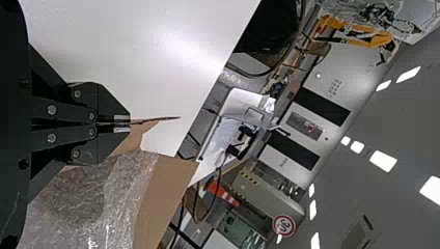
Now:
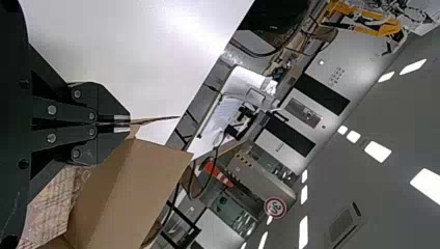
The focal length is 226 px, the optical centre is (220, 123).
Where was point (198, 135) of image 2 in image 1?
[200, 157]
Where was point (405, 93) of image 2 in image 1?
[404, 101]
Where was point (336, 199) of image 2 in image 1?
[346, 213]
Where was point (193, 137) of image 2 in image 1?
[195, 159]
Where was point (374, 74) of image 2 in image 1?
[371, 83]
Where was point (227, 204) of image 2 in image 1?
[235, 224]
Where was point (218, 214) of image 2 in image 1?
[226, 235]
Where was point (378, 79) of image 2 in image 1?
[375, 88]
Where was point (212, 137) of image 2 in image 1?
[214, 158]
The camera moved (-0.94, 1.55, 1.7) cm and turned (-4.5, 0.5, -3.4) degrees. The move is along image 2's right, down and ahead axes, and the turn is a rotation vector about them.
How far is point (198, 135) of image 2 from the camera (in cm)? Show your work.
Match in image 1: (200, 157)
Lens distortion: small
Corrected for the turn = (200, 157) rotated by (4.5, -0.5, 3.4) degrees = (197, 138)
Parallax in y = 138 − 135 = 3 px, too small to triangulate
Depth ≈ 110.6 cm
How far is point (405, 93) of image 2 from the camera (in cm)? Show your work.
Match in image 1: (404, 101)
Lens distortion: small
Corrected for the turn = (404, 101) rotated by (4.5, -0.5, 3.4) degrees = (404, 94)
Parallax in x = 404 − 405 = -1 px, too small to triangulate
Depth ≈ 528.5 cm
